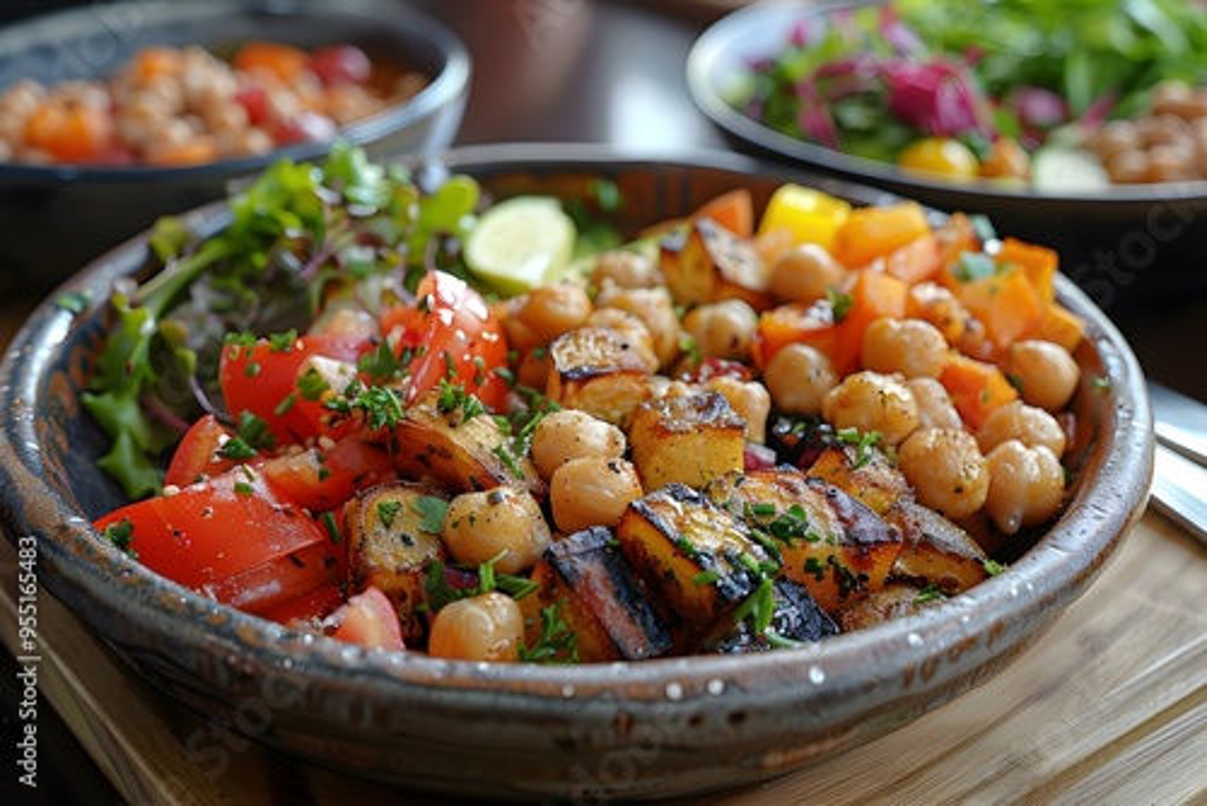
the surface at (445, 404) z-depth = 28 centimetres
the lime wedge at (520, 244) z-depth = 36 centimetres
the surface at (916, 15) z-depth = 52 centimetres
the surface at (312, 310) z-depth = 34 centimetres
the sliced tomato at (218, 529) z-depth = 27 centimetres
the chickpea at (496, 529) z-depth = 26 centimetres
